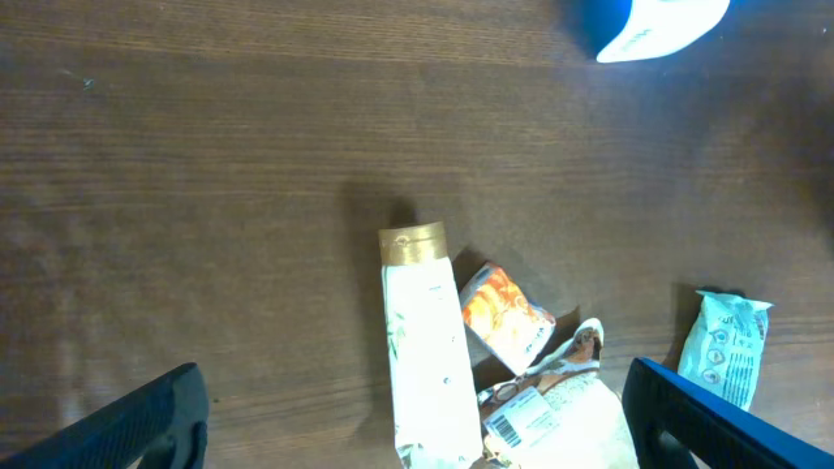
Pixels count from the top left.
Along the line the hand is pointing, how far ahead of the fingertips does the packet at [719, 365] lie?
Around 21.4 cm to go.
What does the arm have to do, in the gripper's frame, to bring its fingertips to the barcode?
Approximately 6.4 cm right, 19.9 cm down and 15.4 cm forward.
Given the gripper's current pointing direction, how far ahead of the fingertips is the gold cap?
About 18.4 cm, forward only.
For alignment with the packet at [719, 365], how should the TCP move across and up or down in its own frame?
The sideways and vertical offset from the gripper's axis to the packet at [719, 365] is 26.9 cm right and 19.6 cm down.
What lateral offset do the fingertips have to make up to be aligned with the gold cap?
Looks like 0.4 cm left.
